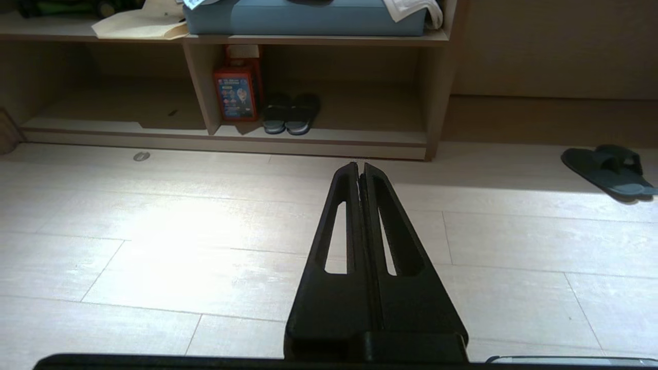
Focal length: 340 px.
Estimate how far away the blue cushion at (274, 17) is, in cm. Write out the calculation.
Real size ≈ 69.6 cm
Edges: (186, 17), (424, 17)
Size in the image = 424 - 186 = 238 px
Depth = focal length × real size / size in the image = 340 × 69.6 / 238 = 99.4 cm
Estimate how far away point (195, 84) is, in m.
1.115
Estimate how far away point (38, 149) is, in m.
1.331
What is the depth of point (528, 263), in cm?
88.9
